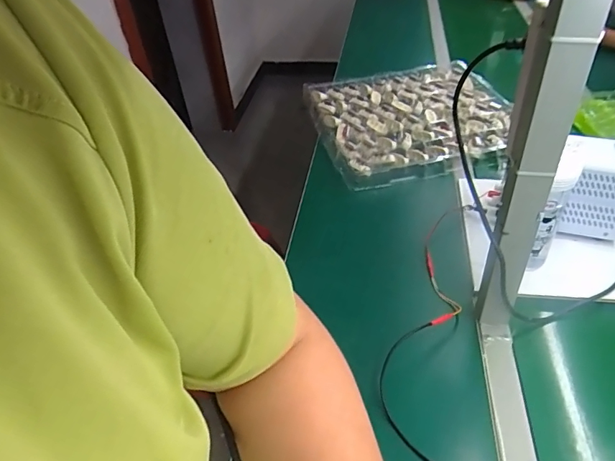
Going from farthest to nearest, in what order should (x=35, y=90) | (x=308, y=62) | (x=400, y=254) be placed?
(x=308, y=62), (x=400, y=254), (x=35, y=90)

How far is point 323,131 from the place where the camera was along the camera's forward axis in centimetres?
101.1

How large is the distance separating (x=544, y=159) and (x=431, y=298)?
0.285 metres

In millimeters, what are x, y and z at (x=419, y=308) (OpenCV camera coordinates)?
(166, 114, 661)

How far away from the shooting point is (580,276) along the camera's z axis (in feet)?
2.359

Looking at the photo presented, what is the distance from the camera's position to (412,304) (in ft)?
2.208

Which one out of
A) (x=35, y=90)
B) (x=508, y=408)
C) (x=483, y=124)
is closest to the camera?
(x=35, y=90)

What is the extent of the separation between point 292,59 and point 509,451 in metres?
2.525

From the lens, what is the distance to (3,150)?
14.2 centimetres

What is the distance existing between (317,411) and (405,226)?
0.536m

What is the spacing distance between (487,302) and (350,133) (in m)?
0.512

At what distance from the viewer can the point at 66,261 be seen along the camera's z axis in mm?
157

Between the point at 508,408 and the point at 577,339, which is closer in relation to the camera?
the point at 508,408

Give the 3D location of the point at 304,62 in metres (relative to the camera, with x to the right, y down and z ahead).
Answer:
(-0.008, -0.942, 2.585)

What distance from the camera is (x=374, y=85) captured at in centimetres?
113.9

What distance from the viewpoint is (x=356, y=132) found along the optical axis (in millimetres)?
986

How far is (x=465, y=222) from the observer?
76.0 cm

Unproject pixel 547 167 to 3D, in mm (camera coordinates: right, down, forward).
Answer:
(247, -65, 451)

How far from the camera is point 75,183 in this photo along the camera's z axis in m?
0.157

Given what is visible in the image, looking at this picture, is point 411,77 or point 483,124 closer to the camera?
point 483,124

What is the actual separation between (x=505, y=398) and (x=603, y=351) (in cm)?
38.4

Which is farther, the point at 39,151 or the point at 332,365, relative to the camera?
the point at 332,365

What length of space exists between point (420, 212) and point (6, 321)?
70.6cm
